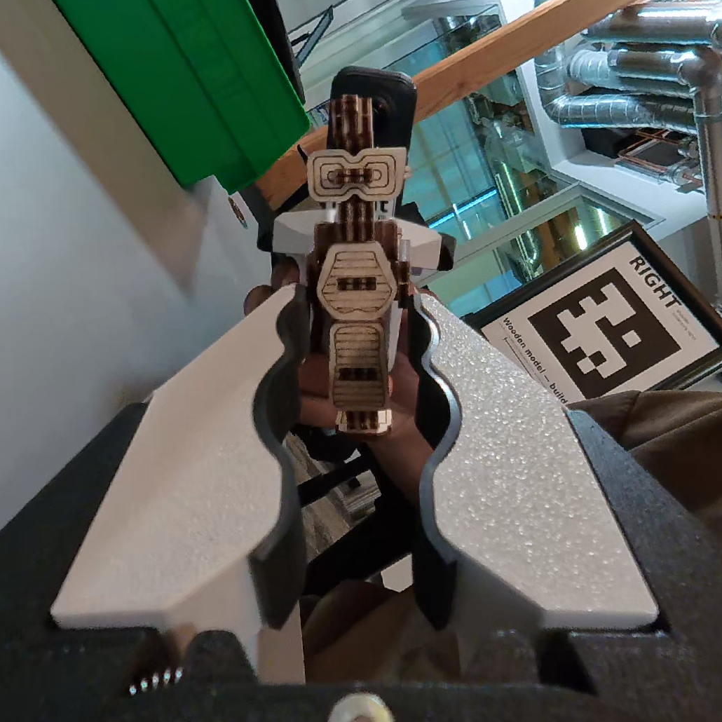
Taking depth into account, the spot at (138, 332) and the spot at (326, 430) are eleven centimetres apart.
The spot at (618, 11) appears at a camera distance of two hundred eighty centimetres.
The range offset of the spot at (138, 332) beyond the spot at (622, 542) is sixteen centimetres.
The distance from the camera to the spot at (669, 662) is six centimetres.
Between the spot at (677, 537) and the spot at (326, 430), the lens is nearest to the spot at (677, 537).
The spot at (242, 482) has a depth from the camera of eight centimetres.
